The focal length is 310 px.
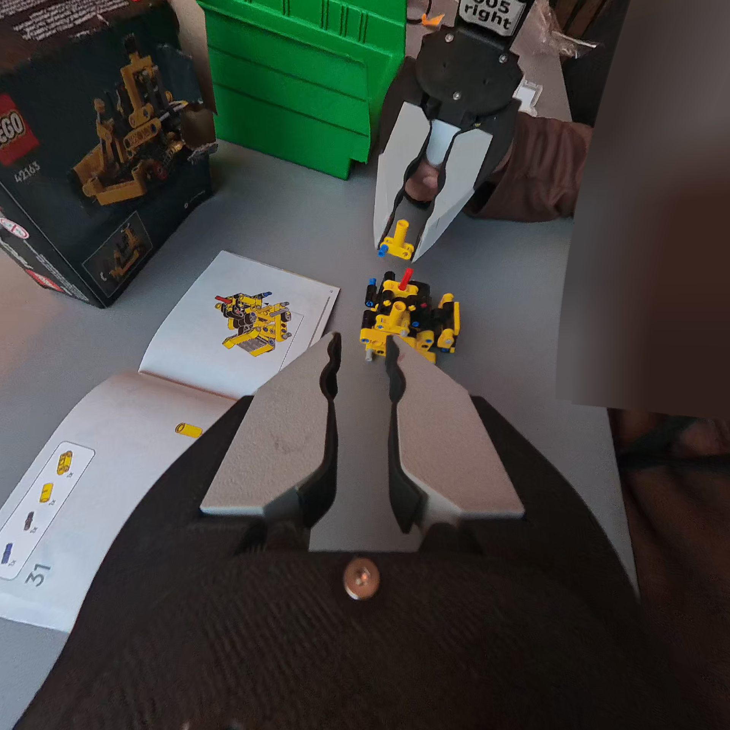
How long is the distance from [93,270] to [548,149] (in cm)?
40.4

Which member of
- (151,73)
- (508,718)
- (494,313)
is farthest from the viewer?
(494,313)

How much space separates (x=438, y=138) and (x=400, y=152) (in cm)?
4.8

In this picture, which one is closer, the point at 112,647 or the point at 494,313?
the point at 112,647

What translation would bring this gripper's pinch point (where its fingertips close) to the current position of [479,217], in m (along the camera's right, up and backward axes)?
(0.127, 0.148, -0.187)

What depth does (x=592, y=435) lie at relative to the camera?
0.240m

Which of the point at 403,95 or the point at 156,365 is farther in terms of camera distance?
the point at 403,95

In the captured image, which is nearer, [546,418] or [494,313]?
[546,418]

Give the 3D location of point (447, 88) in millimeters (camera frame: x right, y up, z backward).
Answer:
(58, 193, -213)

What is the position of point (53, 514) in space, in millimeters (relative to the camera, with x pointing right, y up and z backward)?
(-139, -67, -136)

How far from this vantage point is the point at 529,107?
433mm

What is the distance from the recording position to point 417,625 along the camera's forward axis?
0.147ft

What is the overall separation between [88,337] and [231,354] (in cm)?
9.0

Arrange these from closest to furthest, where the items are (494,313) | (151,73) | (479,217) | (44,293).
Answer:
(151,73) → (44,293) → (494,313) → (479,217)

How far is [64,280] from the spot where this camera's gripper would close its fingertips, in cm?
18.8

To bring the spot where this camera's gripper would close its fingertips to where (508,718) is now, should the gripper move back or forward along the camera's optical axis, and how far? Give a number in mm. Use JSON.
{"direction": "back", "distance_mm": 115}

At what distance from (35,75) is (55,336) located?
0.448ft

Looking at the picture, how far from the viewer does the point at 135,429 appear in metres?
0.156

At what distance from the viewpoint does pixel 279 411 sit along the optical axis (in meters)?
0.088

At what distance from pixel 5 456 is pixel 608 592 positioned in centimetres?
25.6

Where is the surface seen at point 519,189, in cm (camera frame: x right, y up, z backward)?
(16.2, 18.4, -32.2)

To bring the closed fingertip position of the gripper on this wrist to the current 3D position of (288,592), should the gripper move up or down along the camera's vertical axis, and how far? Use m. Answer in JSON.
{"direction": "down", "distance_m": 0.051}

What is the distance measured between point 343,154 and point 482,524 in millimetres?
340

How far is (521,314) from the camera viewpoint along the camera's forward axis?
0.286m

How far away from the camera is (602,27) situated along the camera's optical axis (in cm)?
84.4

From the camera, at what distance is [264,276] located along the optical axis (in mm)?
248

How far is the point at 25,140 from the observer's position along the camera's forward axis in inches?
5.24
